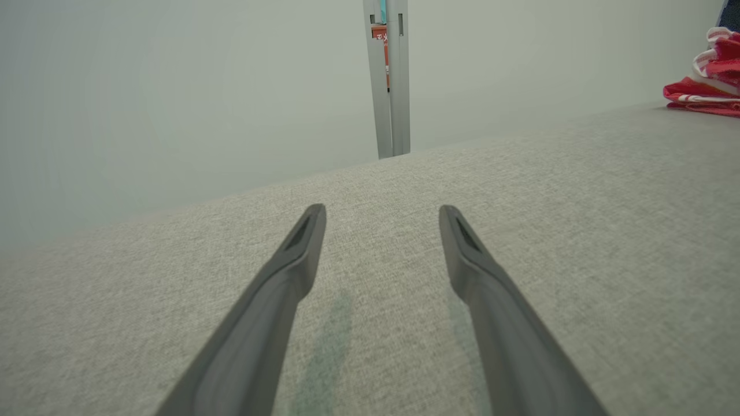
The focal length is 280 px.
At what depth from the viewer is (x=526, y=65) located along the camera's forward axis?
601 millimetres

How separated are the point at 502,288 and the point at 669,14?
1051 mm

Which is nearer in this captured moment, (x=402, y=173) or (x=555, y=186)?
(x=555, y=186)

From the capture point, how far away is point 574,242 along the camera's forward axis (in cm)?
13.3

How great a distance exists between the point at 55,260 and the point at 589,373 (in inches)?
11.68

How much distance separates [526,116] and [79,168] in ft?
2.907

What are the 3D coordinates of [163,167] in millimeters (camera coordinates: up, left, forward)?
(54, 354, 475)

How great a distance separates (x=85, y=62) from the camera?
381mm

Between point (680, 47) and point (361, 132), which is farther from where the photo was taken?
point (680, 47)

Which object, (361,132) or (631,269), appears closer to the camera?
(631,269)

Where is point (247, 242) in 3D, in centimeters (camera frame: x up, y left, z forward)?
(-2.6, 7.2, 16.6)

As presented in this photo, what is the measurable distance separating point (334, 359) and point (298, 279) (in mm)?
39

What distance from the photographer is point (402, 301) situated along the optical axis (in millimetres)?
115

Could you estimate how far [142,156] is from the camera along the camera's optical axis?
0.459 metres

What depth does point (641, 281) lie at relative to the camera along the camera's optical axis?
0.109 m

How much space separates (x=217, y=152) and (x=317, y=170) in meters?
0.180

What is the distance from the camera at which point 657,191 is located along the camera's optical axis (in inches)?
6.31

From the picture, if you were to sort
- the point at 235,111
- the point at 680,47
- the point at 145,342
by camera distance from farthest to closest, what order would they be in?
the point at 680,47
the point at 235,111
the point at 145,342

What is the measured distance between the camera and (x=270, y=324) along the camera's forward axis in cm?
6.5

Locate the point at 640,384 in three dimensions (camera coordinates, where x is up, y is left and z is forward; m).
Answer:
(-0.056, -0.081, 0.079)

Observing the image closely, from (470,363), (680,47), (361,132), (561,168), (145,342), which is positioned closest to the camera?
(470,363)

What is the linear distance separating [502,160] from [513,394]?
0.204 meters

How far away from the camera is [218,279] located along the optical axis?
0.140 metres
